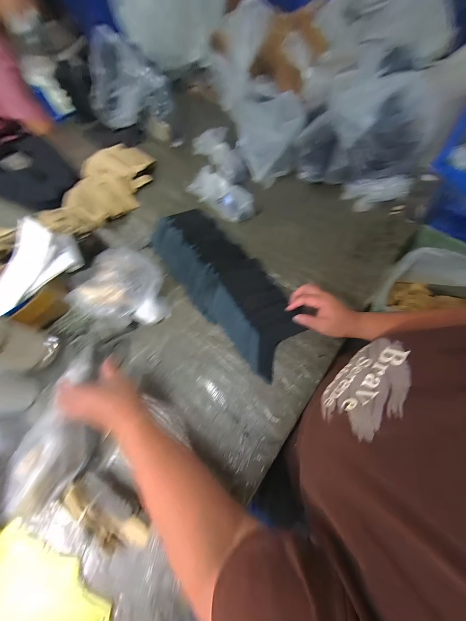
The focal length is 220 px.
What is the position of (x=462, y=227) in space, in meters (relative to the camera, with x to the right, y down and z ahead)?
(0.624, -0.226, 0.589)

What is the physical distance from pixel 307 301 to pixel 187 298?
0.25 m

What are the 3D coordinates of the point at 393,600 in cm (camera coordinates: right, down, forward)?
(9.5, 17.3, 12.9)

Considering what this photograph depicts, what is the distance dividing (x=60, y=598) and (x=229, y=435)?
376 mm

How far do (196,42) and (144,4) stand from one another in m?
0.22

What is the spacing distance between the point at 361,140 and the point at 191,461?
697 millimetres

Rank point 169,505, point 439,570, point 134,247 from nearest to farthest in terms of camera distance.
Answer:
point 439,570 < point 169,505 < point 134,247

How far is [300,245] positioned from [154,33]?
3.093ft

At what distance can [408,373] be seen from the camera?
0.24 metres

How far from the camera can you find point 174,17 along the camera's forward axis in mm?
659

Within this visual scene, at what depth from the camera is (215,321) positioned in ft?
1.52

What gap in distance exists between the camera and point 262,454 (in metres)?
0.36

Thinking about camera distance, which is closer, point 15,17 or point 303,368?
point 303,368

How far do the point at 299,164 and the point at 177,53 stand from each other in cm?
67.2

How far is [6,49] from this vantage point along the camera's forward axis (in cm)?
67.1

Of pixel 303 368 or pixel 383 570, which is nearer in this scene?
pixel 383 570

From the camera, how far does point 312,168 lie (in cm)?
56.5

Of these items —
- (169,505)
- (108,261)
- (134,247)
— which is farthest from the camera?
(134,247)

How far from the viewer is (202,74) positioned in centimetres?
65.8

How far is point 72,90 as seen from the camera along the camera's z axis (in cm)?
72.6

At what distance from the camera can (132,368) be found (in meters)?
0.45

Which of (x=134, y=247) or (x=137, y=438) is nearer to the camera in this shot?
(x=137, y=438)

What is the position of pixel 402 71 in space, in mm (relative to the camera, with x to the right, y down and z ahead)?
(325, -459, 416)
